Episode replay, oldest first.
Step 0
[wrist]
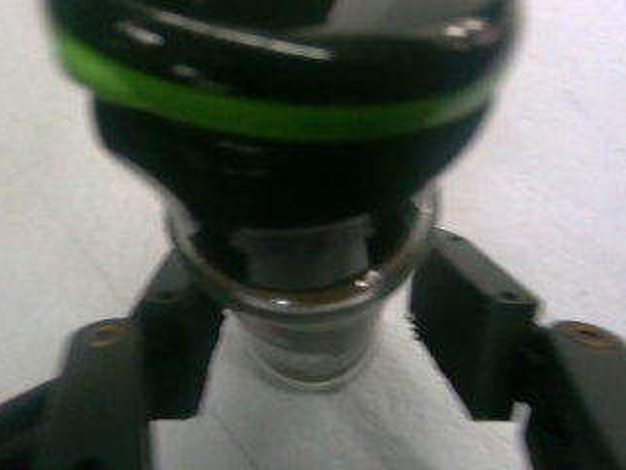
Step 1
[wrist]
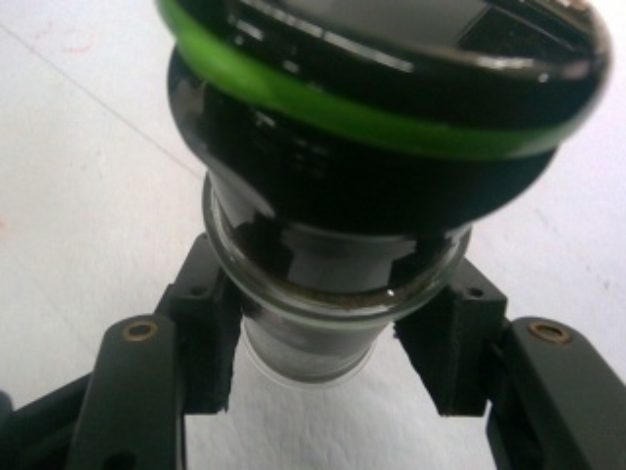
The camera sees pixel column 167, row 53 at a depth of twenty-seven centimetres.
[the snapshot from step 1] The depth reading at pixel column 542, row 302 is eighteen centimetres.
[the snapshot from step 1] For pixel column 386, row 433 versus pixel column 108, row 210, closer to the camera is pixel column 386, row 433.
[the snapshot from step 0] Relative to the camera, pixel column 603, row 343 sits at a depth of seven centimetres.
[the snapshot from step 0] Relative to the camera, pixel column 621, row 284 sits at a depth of fourteen centimetres.
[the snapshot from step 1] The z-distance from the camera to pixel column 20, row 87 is twenty-six centimetres.
